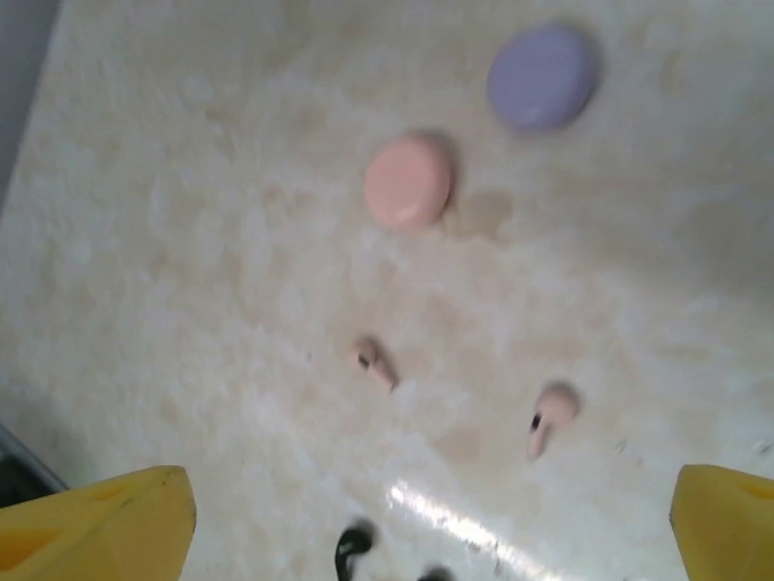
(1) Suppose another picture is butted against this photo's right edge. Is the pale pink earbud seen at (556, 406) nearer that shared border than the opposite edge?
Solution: yes
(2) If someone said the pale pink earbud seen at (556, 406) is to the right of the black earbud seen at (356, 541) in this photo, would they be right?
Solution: yes
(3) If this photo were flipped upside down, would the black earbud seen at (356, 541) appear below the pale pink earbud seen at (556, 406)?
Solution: no
